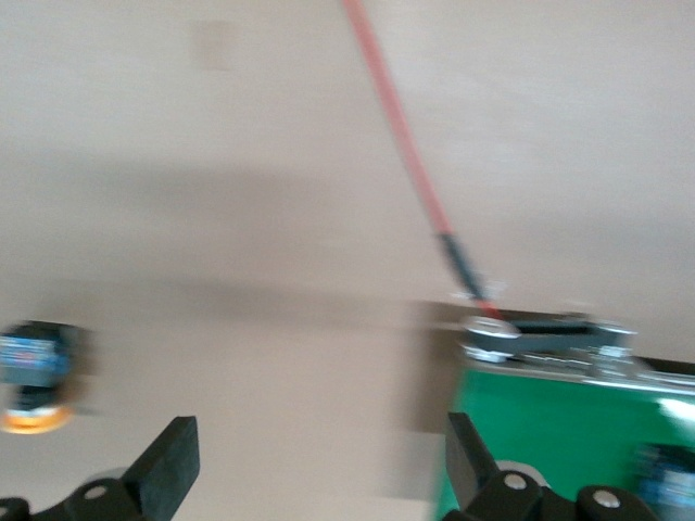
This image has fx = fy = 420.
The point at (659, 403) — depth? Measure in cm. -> 27.0 centimetres
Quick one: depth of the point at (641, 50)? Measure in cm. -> 27.7 centimetres
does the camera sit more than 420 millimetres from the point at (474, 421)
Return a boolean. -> false
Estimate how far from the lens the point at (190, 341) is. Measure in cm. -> 33.1 centimetres
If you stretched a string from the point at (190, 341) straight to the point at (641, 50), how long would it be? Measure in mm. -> 382 millimetres
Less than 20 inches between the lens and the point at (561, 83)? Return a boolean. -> true
